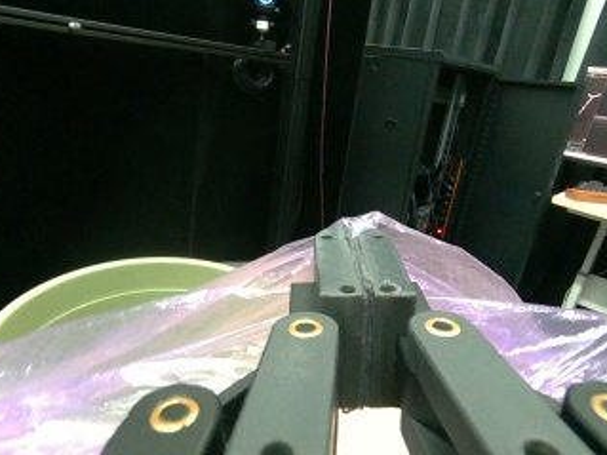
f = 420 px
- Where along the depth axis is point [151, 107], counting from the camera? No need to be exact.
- 131 centimeters.
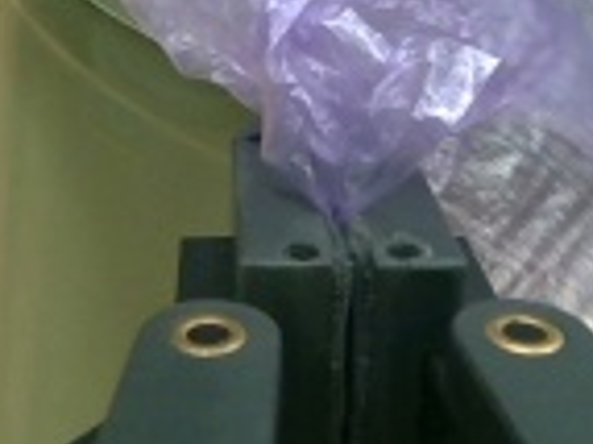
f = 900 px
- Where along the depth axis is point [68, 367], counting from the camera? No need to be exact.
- 22 centimeters.
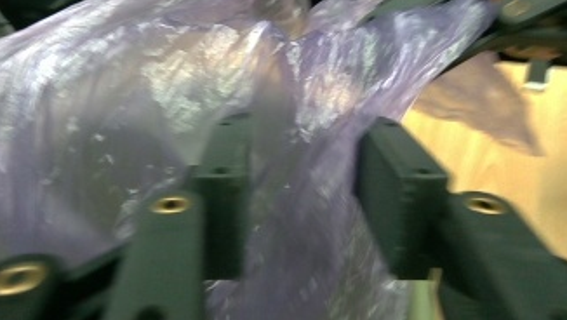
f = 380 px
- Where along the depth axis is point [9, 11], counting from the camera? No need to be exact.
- 169 centimeters.
